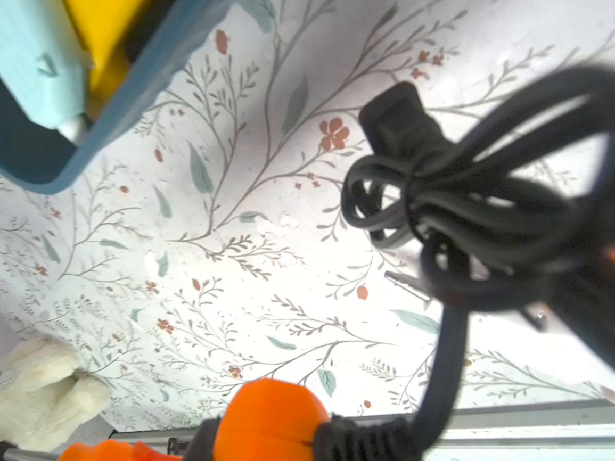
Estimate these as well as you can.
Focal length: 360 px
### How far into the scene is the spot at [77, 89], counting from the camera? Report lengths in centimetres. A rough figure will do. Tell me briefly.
The spot at [77, 89] has a depth from the camera of 15 centimetres.

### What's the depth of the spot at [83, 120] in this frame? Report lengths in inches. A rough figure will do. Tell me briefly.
Seen from the camera, the spot at [83, 120] lies at a depth of 6 inches.

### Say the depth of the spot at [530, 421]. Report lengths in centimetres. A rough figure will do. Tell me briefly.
The camera sees the spot at [530, 421] at a depth of 23 centimetres.

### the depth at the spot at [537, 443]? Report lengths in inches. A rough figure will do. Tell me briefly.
The distance between the lens and the spot at [537, 443] is 9 inches.

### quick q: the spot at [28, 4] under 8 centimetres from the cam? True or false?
false

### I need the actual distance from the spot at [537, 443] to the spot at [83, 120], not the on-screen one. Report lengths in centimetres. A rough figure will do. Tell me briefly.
The straight-line distance between the spot at [537, 443] and the spot at [83, 120] is 31 centimetres.

